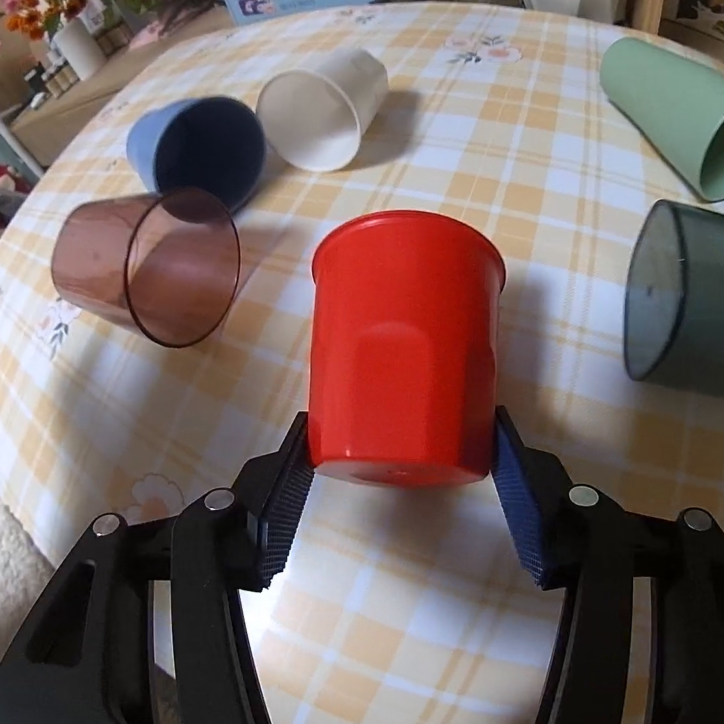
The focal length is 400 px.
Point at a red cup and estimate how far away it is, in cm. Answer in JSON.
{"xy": [407, 285], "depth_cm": 10.0}
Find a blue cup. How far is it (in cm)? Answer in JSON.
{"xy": [209, 142], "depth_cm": 19.2}
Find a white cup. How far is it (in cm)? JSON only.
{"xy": [316, 109], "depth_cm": 19.2}
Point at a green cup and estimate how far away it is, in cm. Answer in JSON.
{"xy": [710, 127], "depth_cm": 12.9}
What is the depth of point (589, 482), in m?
0.125
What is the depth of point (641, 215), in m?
0.173
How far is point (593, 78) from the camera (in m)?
0.236
